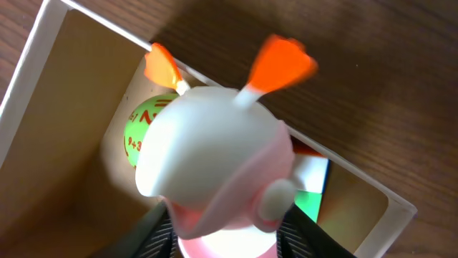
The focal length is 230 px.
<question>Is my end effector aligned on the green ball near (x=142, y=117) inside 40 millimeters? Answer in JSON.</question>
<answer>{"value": false}</answer>
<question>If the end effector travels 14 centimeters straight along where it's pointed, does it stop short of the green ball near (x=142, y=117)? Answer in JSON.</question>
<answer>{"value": false}</answer>
